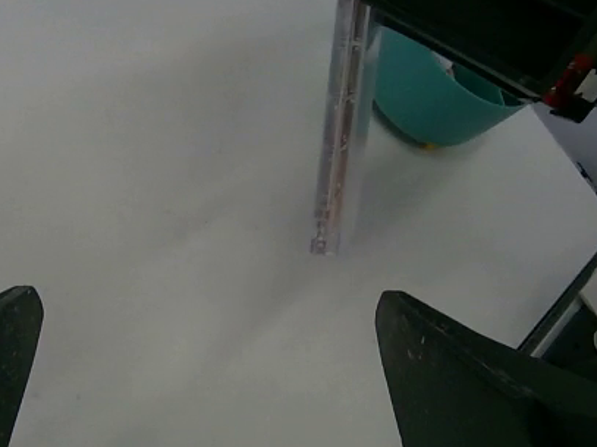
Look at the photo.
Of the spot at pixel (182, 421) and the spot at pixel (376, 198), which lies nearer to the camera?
The spot at pixel (182, 421).
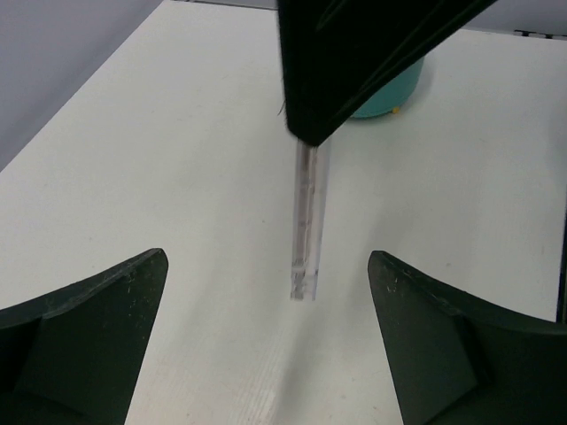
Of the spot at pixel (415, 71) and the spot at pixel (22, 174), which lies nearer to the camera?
The spot at pixel (415, 71).
